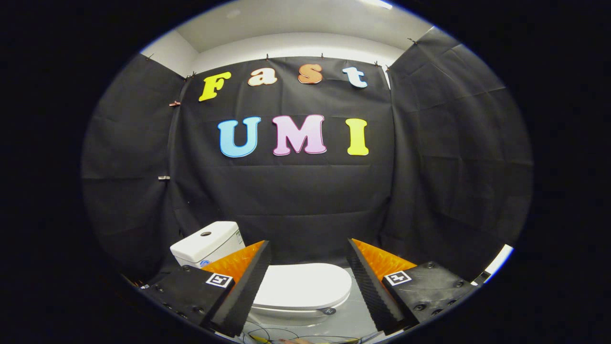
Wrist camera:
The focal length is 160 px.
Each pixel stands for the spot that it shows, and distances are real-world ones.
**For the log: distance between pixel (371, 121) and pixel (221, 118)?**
1202 millimeters

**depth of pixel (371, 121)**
1113 millimeters

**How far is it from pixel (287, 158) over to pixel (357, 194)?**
576 millimeters

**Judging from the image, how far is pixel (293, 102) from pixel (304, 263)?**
1466 millimeters

